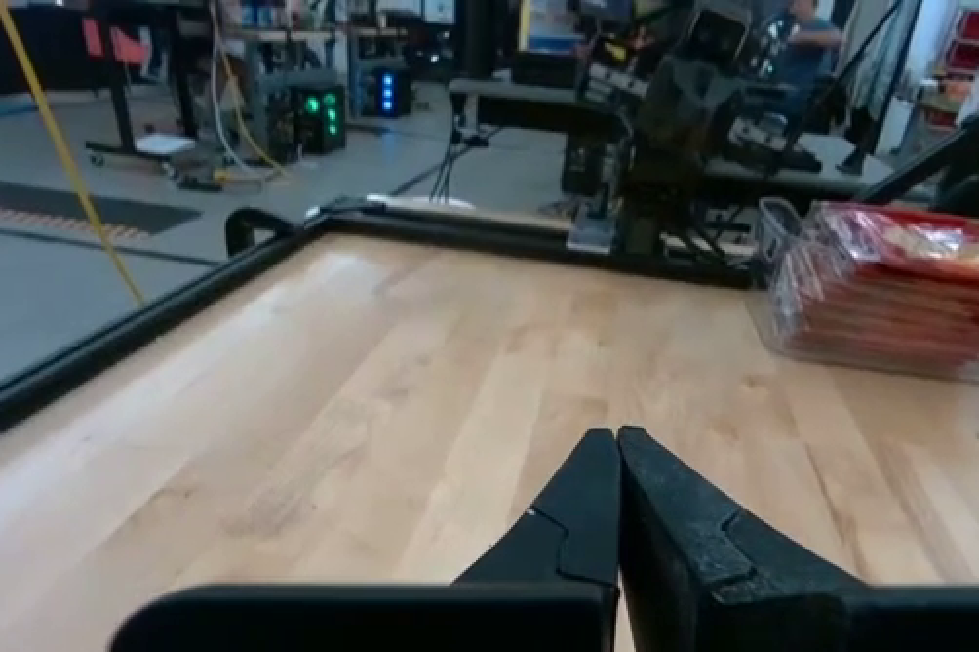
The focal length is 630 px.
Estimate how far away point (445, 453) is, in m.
0.391
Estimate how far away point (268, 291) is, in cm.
57.9
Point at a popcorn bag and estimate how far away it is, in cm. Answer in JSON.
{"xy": [911, 291], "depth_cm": 51.3}
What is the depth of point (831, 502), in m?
0.384
